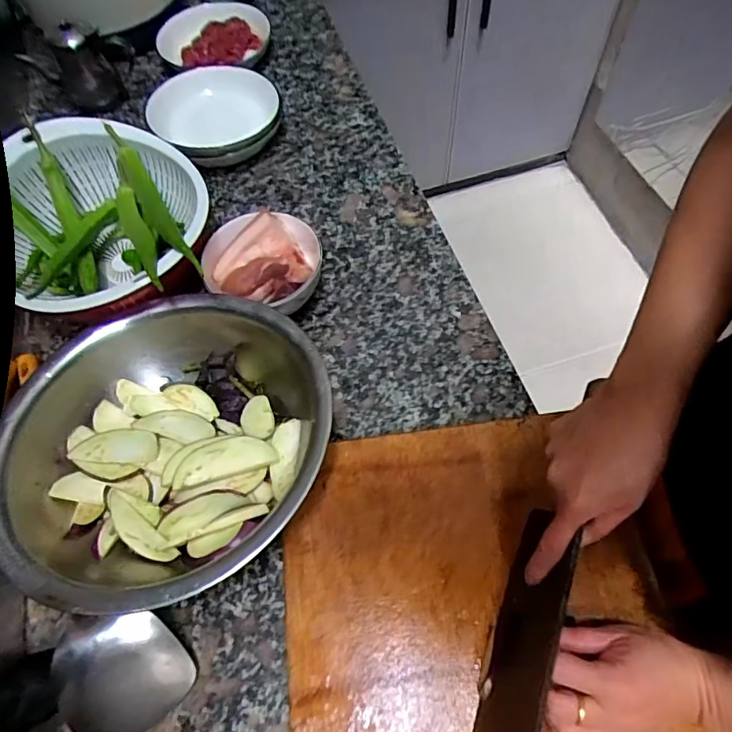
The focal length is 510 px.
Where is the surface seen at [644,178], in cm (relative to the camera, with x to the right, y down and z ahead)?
(74.0, -49.9, 135.6)

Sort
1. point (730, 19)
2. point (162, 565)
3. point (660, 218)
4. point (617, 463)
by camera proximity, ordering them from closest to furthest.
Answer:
point (617, 463), point (162, 565), point (730, 19), point (660, 218)

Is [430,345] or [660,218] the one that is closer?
[430,345]

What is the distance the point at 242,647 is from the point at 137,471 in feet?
0.566

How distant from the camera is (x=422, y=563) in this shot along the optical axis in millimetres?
418

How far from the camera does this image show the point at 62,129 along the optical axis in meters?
0.570

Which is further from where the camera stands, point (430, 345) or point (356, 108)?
point (356, 108)

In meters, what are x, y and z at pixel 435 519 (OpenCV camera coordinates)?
(0.059, 0.131, 0.435)

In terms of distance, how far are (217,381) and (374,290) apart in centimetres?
19.9

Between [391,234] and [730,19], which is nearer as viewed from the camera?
[391,234]

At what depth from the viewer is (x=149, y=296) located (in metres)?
0.490

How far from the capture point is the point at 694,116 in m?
1.170

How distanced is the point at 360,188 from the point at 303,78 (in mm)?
244

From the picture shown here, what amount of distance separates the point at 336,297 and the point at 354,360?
8.3cm

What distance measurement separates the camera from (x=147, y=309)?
49.2 cm

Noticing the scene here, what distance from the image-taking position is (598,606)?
40.1 cm

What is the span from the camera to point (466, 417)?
1.638 ft

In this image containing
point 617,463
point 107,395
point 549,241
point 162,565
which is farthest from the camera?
point 549,241

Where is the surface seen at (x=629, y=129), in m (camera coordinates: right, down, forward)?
(0.699, -0.628, 1.353)

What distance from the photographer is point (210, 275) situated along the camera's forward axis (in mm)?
532

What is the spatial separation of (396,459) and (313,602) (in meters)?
0.136

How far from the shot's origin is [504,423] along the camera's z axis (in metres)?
0.472

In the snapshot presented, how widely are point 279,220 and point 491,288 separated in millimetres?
1583
